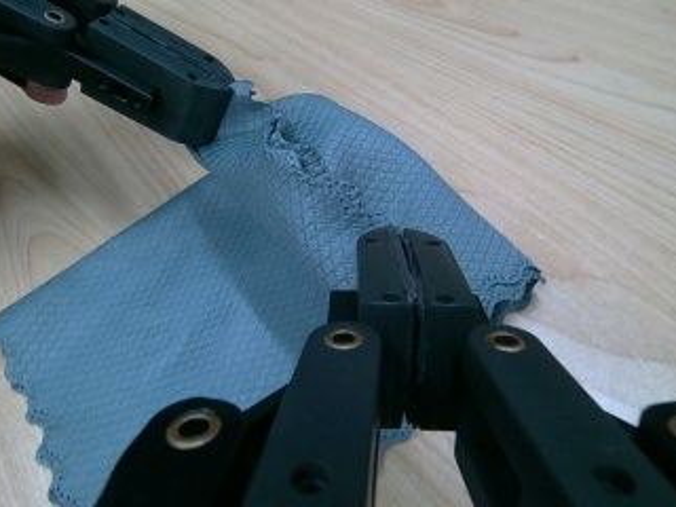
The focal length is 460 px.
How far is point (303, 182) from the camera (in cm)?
12.3
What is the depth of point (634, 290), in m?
0.14
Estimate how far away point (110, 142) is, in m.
0.21
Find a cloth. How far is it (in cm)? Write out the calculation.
Position in the image: (176, 320)
Opposite edges: (6, 365), (431, 171)
Size in the image = √((431 - 6)² + (365 - 171)²) = 467 px
Physical size ≈ 14.9 cm
Depth = focal length · physical size / size in the image = 460 · 14.9 / 467 = 14.7 cm
